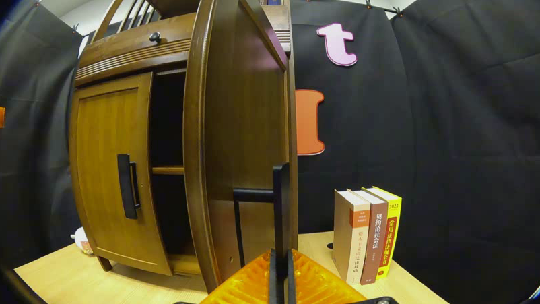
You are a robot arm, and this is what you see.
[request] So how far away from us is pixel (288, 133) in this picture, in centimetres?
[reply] approx. 40.1 cm
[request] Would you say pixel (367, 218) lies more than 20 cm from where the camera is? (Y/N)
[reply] Y
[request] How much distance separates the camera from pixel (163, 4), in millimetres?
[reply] approx. 723 mm
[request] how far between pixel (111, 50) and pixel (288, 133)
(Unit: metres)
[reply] approx. 0.505 m
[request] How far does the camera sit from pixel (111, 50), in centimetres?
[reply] approx. 37.1 cm
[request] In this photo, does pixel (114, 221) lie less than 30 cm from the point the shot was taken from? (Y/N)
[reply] N
